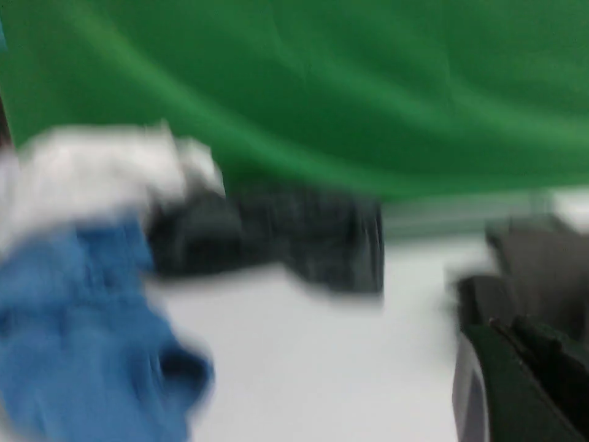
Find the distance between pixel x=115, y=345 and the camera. 36.1 cm
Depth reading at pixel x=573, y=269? 39.9 cm
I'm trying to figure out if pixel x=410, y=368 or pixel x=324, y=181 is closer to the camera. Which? pixel x=410, y=368
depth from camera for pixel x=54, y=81 61.7 cm
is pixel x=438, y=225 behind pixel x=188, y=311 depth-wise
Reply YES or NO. YES
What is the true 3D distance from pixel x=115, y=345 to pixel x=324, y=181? 36.8 cm
